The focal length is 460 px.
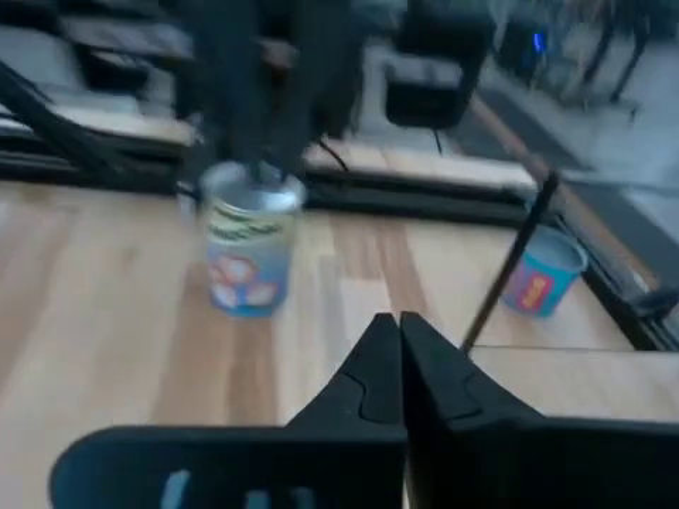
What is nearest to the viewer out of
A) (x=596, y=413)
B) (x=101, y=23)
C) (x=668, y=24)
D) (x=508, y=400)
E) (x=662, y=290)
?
(x=508, y=400)

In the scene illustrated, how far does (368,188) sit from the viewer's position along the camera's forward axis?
511mm

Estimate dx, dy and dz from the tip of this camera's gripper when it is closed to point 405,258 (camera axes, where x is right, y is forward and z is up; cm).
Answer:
(5.2, 33.8, 1.6)

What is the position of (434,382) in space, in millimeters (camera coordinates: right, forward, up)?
(15, 71, -20)

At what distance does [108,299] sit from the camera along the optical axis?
1.127 ft

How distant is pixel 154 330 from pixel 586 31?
4474mm

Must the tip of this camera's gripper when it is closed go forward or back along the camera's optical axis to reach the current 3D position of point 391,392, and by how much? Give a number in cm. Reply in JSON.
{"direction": "back", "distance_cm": 4.1}

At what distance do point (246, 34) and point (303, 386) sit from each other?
22.2cm

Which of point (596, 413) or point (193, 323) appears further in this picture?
point (193, 323)

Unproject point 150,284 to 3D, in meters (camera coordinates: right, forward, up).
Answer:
(-0.148, 0.361, -0.024)

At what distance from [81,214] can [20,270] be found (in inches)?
3.23

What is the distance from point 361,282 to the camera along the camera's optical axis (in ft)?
1.339

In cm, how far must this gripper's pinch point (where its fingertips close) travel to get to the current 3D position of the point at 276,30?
13.2

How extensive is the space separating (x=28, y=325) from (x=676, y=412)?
1.422ft

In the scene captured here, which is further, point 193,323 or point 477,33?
point 193,323

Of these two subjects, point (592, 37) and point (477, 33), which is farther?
point (592, 37)

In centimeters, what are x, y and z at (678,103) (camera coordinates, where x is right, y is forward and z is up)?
(295.4, 392.6, 131.4)

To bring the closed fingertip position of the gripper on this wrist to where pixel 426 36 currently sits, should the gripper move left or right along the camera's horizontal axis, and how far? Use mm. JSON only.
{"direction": "right", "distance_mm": 27}

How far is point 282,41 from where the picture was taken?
17.9cm

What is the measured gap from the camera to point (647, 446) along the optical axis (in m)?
0.035

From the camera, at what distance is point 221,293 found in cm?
34.2

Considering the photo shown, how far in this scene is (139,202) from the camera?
1.453ft

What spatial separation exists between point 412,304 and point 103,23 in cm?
29.6

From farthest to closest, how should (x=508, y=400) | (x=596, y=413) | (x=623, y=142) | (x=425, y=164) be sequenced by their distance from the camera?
(x=623, y=142) > (x=425, y=164) > (x=596, y=413) > (x=508, y=400)

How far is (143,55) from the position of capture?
203 mm

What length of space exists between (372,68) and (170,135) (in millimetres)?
404

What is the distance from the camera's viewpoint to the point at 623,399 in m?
0.291
